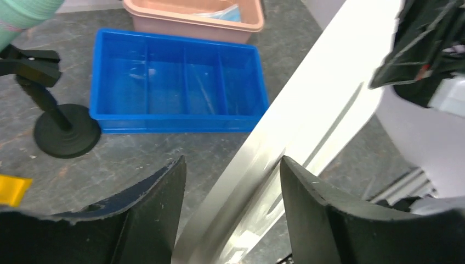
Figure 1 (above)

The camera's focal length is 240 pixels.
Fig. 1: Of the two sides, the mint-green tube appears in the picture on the left.
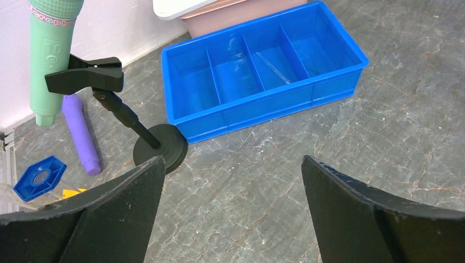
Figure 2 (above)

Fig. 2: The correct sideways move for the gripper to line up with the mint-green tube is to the left.
